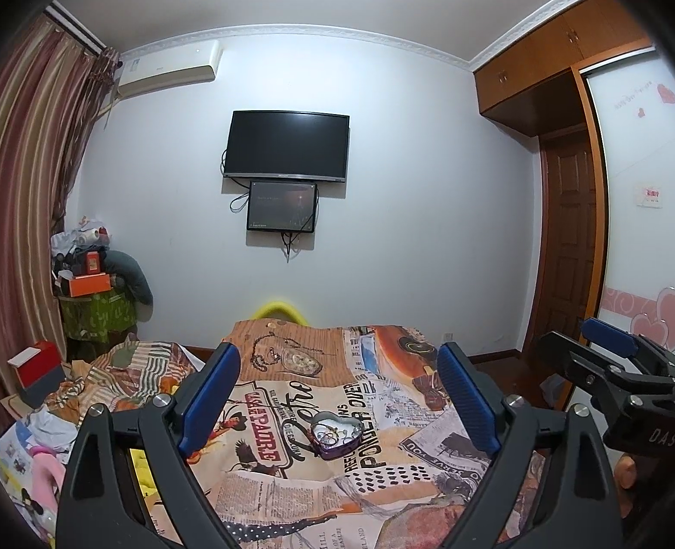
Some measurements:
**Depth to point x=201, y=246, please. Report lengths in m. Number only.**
1.499

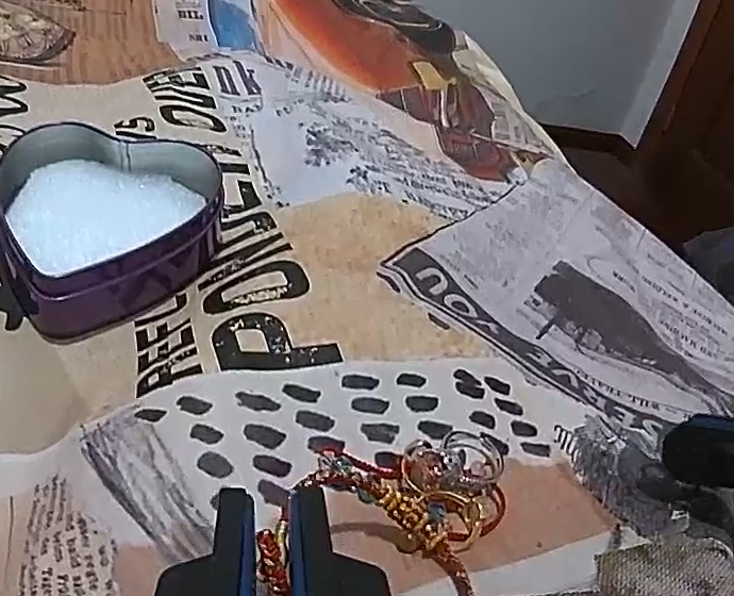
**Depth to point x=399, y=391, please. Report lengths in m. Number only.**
0.219

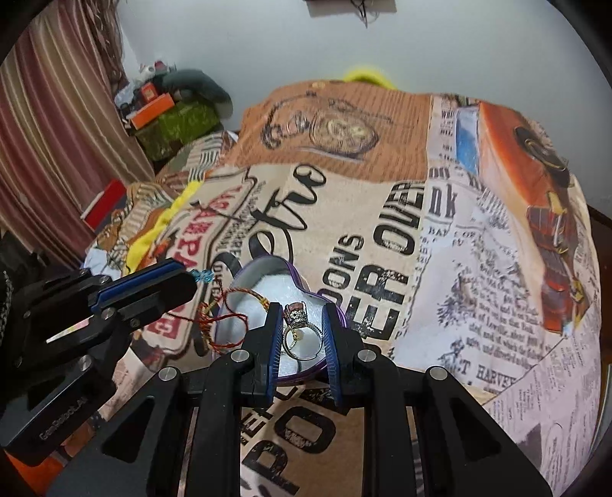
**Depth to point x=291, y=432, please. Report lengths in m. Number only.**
0.120

